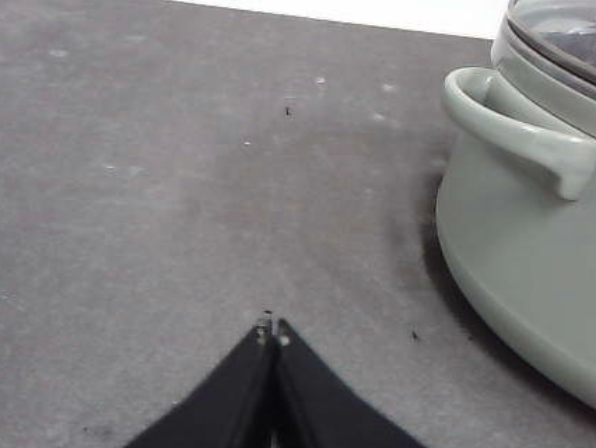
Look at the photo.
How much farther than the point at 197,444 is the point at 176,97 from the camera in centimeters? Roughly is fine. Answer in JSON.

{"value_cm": 42}

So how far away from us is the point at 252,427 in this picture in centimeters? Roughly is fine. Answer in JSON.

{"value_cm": 10}

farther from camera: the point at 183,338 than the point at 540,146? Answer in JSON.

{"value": true}

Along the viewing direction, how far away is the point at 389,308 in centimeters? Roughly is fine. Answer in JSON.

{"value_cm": 32}

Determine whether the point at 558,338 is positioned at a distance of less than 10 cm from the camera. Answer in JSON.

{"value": false}

